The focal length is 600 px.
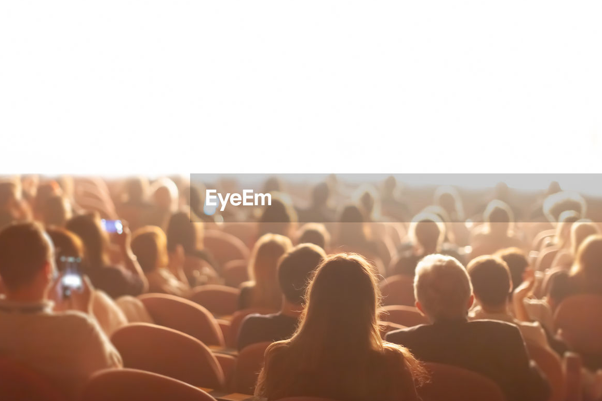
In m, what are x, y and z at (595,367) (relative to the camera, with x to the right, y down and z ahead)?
(1.61, 0.91, 3.32)

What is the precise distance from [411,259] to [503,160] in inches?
109

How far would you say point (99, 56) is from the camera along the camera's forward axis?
5965 millimetres

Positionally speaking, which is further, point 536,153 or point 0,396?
point 536,153

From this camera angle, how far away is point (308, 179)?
9885mm

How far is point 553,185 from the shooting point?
672 centimetres

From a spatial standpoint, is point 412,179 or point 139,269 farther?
point 412,179

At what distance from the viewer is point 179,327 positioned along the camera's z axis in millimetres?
2948

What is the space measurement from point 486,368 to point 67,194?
18.7 feet

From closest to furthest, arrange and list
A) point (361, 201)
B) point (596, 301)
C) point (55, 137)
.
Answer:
point (596, 301) → point (361, 201) → point (55, 137)

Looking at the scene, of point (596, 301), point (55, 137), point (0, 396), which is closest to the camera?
point (0, 396)

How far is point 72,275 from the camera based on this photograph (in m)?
2.87

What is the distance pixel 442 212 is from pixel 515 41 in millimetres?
1584

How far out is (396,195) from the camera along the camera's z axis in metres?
7.19

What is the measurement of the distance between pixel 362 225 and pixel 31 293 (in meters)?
2.96

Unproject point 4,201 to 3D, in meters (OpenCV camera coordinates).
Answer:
(-2.39, 0.01, 4.82)

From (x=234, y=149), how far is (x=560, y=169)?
373 centimetres

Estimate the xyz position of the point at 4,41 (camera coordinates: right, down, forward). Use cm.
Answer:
(-310, -166, 622)

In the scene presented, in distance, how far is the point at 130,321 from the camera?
2.94 meters

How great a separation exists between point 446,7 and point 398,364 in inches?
151

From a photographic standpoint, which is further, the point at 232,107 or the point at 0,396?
the point at 232,107

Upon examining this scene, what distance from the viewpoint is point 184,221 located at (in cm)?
443

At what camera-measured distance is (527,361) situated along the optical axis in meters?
2.28
